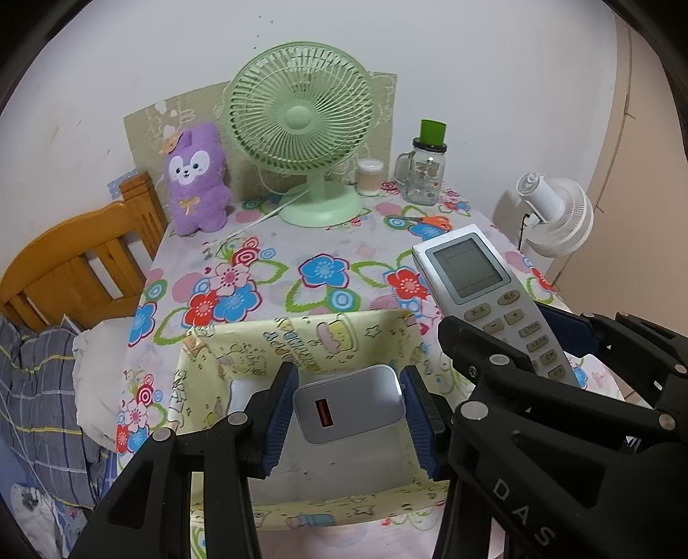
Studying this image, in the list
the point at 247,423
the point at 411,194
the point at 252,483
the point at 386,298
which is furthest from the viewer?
the point at 411,194

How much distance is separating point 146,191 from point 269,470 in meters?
0.594

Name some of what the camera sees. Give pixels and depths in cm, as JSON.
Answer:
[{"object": "open yellow fabric storage box", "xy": [301, 340], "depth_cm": 22.1}, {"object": "white USB charger", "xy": [349, 404], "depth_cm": 10.6}]

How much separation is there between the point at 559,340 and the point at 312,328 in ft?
0.578

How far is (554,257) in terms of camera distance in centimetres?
64.1

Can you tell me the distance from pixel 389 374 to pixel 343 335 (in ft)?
0.376

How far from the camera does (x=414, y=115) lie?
0.506 m

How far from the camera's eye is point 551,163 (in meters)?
0.674

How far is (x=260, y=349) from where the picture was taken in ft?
0.723

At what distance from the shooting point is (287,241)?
442 millimetres

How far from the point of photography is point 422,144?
0.443 meters

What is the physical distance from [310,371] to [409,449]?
120mm

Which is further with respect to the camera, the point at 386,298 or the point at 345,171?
the point at 345,171

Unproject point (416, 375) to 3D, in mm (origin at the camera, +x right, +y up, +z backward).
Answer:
(29, -31, -105)

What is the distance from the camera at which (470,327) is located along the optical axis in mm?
101

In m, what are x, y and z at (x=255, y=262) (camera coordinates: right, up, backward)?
(-0.146, 0.061, -0.403)

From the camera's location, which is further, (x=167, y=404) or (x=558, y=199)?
(x=558, y=199)

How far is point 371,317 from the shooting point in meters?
0.216
